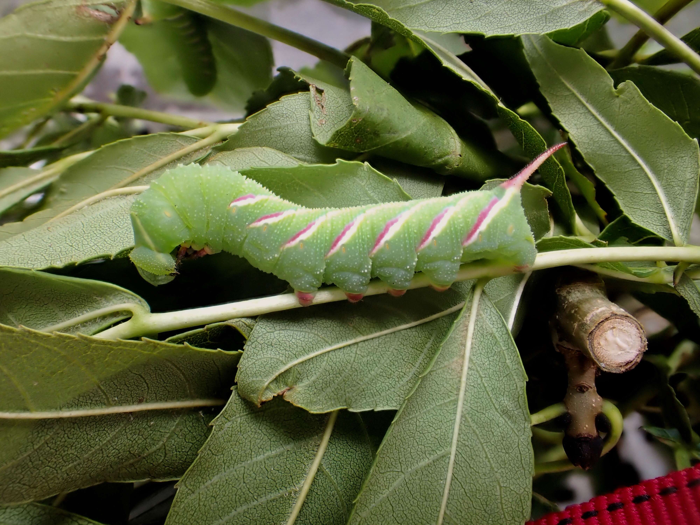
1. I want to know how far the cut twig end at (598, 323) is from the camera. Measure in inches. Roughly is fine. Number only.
3
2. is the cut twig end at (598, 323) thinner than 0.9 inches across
yes
